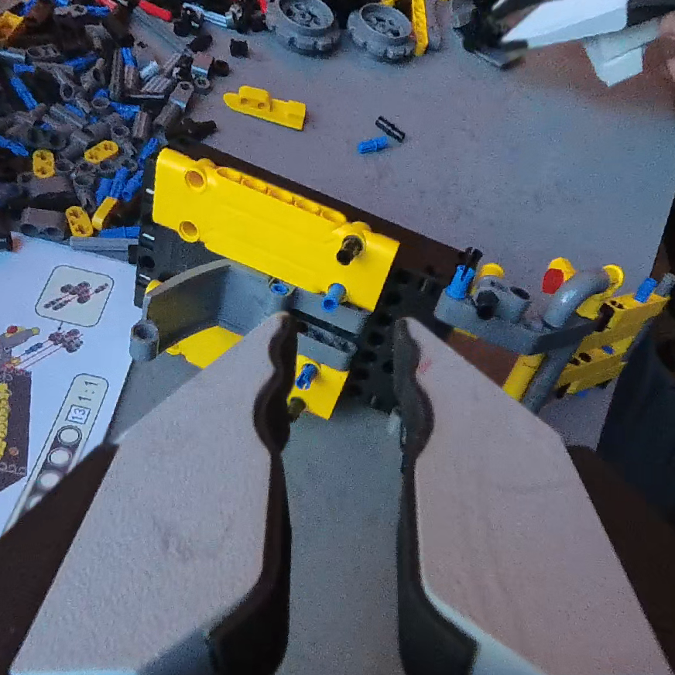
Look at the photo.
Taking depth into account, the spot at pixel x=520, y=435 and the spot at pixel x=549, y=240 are 0.241 m apart.
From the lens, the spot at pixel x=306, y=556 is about 0.196 m away.
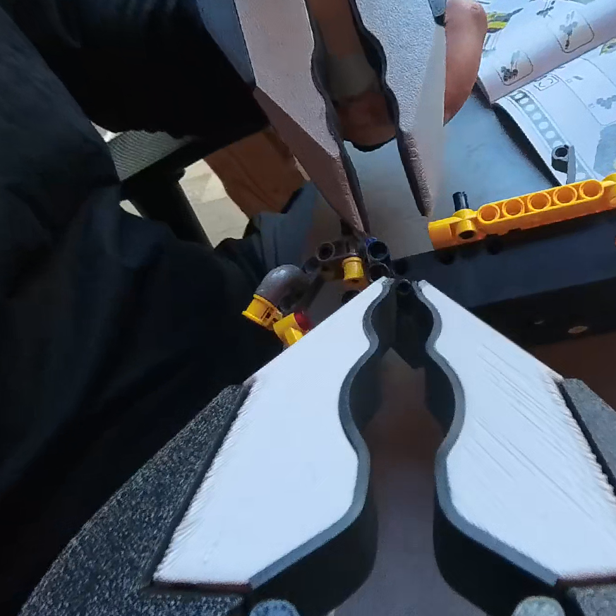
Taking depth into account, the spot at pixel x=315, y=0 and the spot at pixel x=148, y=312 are 0.198 m apart.
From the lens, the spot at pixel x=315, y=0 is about 0.214 m away.
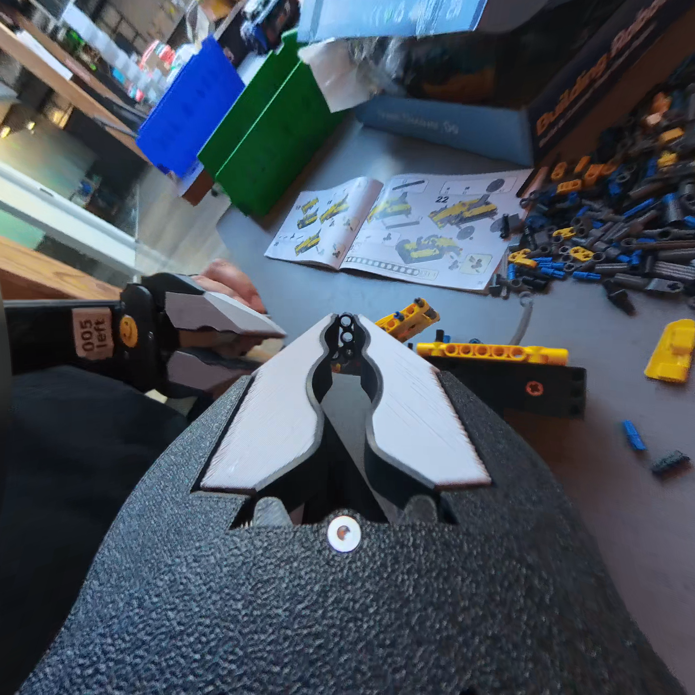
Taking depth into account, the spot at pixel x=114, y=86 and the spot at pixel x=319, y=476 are 6.717 m apart.
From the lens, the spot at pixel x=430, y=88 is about 0.322 m away.
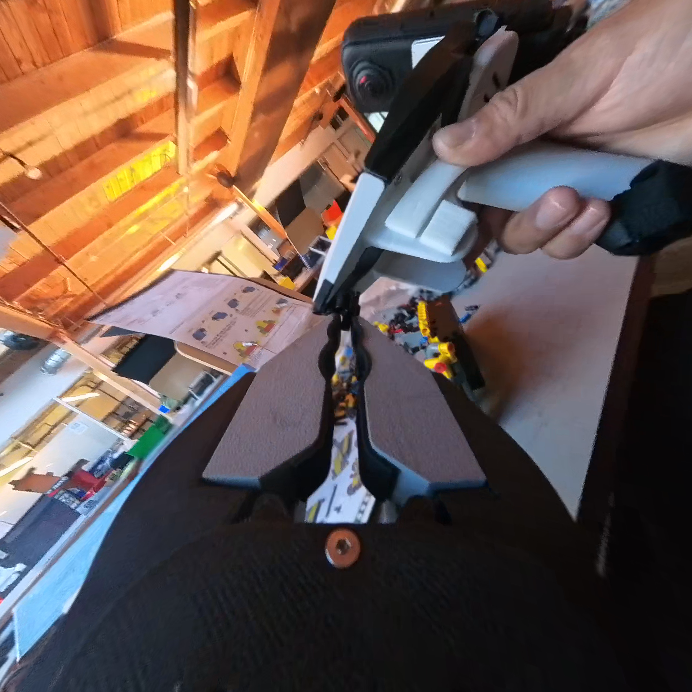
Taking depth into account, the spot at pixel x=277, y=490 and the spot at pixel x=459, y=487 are 0.040 m apart.
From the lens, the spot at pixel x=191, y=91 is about 3.561 m away.
